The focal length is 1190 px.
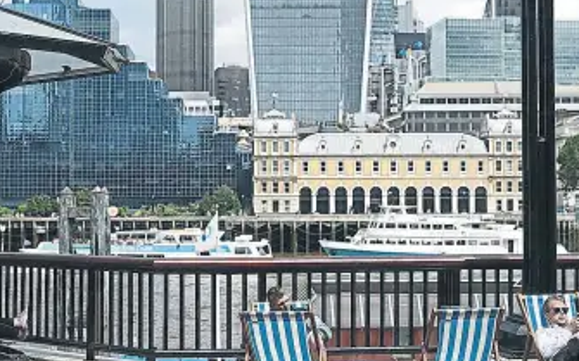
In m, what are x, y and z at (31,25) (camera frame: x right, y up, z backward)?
(-2.08, 1.26, -9.59)

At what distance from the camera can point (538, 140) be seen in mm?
9810

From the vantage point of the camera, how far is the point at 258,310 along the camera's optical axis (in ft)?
30.2

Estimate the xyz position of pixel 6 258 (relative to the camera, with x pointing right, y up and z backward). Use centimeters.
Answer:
(-256, -70, -1077)

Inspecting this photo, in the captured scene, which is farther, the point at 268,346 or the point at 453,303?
the point at 453,303

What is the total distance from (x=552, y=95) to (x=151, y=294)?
3670 mm

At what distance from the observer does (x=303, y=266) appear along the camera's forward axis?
33.3ft

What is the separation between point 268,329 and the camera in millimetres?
8094

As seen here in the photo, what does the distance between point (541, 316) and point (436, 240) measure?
5730 centimetres

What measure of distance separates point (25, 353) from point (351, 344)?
2967mm

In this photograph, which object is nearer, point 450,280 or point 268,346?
point 268,346

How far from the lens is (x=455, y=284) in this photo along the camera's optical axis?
1036 cm

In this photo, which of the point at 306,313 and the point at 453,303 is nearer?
the point at 306,313

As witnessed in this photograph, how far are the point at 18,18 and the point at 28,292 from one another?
2.80m

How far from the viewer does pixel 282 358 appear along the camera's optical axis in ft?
26.6

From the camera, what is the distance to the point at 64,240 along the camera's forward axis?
166ft

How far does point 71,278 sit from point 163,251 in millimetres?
57577

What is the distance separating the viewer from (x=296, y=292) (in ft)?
34.6

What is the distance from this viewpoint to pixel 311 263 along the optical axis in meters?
10.2

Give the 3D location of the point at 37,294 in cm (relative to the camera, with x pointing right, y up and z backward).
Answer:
(-230, -104, -1085)

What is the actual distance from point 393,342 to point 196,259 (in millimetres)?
1946
